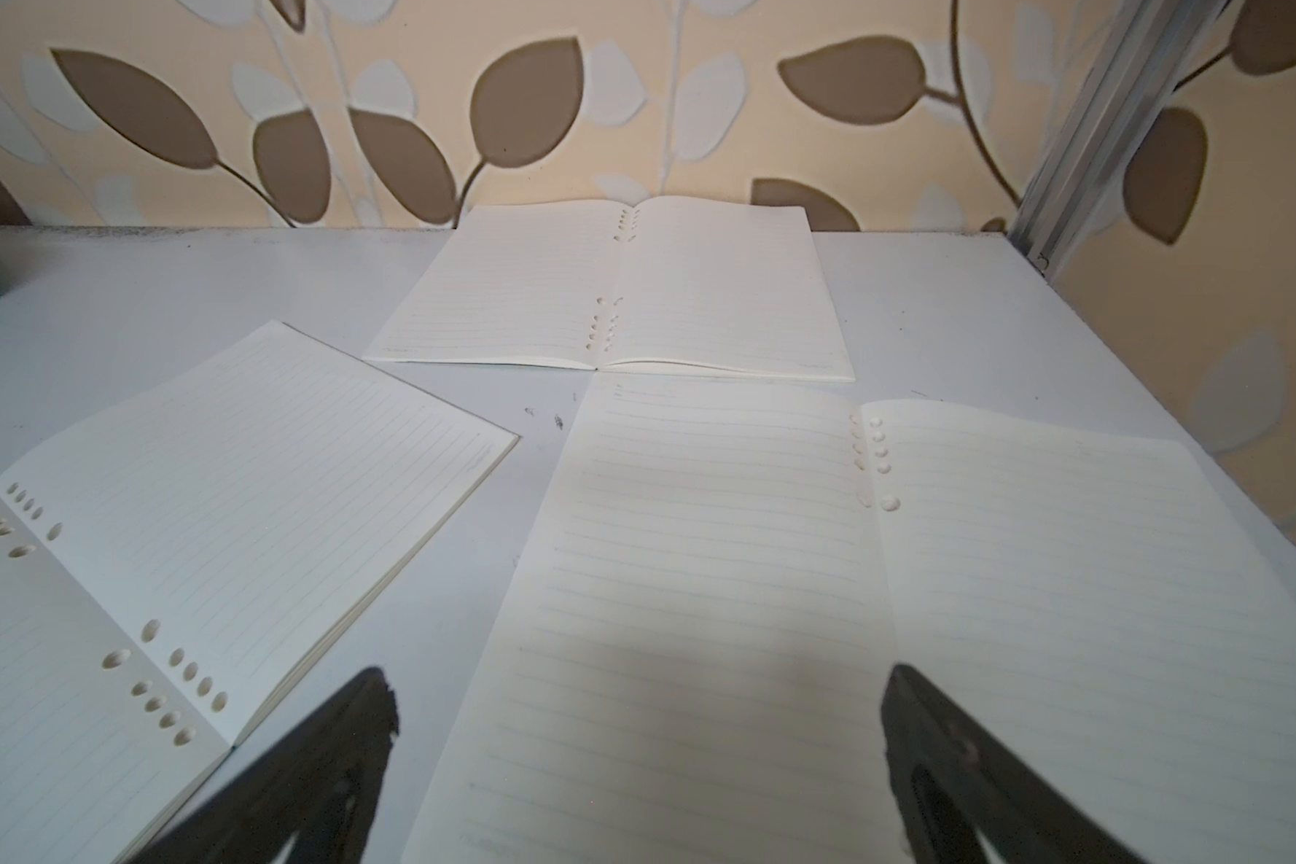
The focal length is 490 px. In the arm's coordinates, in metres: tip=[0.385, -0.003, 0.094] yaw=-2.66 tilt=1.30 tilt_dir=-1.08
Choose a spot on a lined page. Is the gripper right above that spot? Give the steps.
Lined page: at (669, 725)
Going straight down, the gripper lands at: (631, 811)
Error right in the image ≈ 0.014 m
Error up in the image ≈ 0.022 m
Image right, in the arm's axes = (cos(yaw), sin(yaw)) = (cos(-2.66), sin(-2.66)) = (-0.886, -0.463)
Image up, in the arm's axes = (-sin(yaw), cos(yaw)) = (0.463, -0.886)
Move = error right · image right + error up · image up = 0.014 · (-0.886, -0.463) + 0.022 · (0.463, -0.886) = (-0.002, -0.026) m
Goal = tip + move = (0.385, -0.003) + (-0.002, -0.026) = (0.383, -0.029) m
Distance to move = √((-0.002)² + (-0.026)²) = 0.026 m
Lined up (within 0.02 m)? 0.026 ≥ 0.02, so no
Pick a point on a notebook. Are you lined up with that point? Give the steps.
Notebook: at (669, 285)
Going straight down, the gripper lands at: (631, 811)
Error right in the image ≈ 0.031 m
Error up in the image ≈ 0.290 m
Image right, in the arm's axes = (cos(yaw), sin(yaw)) = (cos(-2.66), sin(-2.66)) = (-0.886, -0.463)
Image up, in the arm's axes = (-sin(yaw), cos(yaw)) = (0.463, -0.886)
Move = error right · image right + error up · image up = 0.031 · (-0.886, -0.463) + 0.290 · (0.463, -0.886) = (0.107, -0.271) m
Goal = tip + move = (0.385, -0.003) + (0.107, -0.271) = (0.492, -0.274) m
Distance to move = √(0.107² + (-0.271)²) = 0.291 m
Lined up (within 0.02 m)? 0.291 ≥ 0.02, so no
